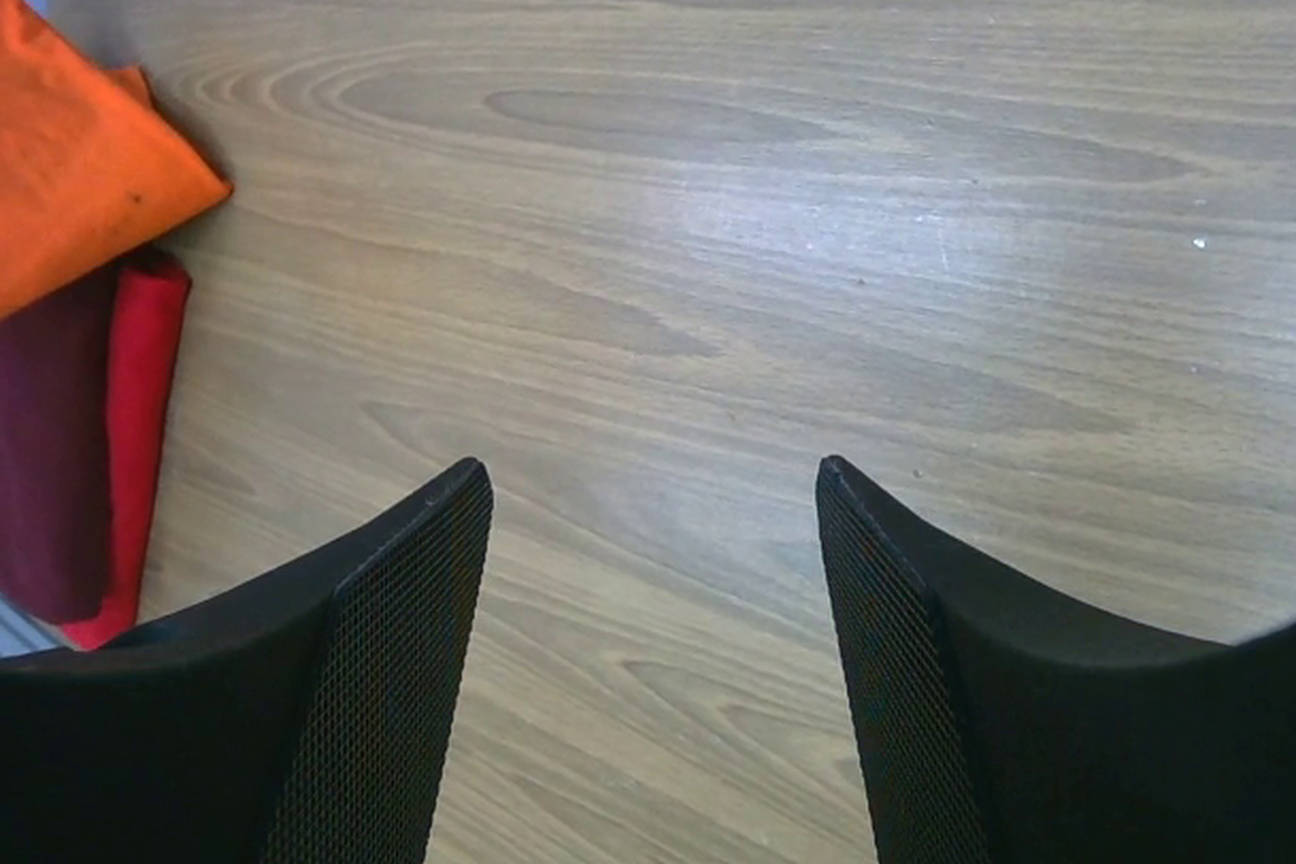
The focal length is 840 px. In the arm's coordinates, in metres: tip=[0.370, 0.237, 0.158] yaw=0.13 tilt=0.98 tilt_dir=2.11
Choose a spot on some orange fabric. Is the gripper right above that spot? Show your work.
Orange fabric: at (96, 177)
Going straight down, the gripper lands at: (890, 421)
Error right in the picture ≈ -0.390 m
Error up in the picture ≈ 0.117 m
Picture right, in the arm's axes = (cos(yaw), sin(yaw)) = (cos(0.13), sin(0.13)) = (0.992, 0.130)
Picture up, in the arm's axes = (-sin(yaw), cos(yaw)) = (-0.130, 0.992)
Move = error right * picture right + error up * picture up = -0.390 * (0.992, 0.130) + 0.117 * (-0.130, 0.992) = (-0.402, 0.065) m
New position = tip + move = (0.370, 0.237) + (-0.402, 0.065) = (-0.032, 0.302) m
Distance to move = sqrt((-0.402)^2 + 0.065^2) = 0.407 m
Lined up (within 0.02 m)? 0.407 >= 0.02, so no
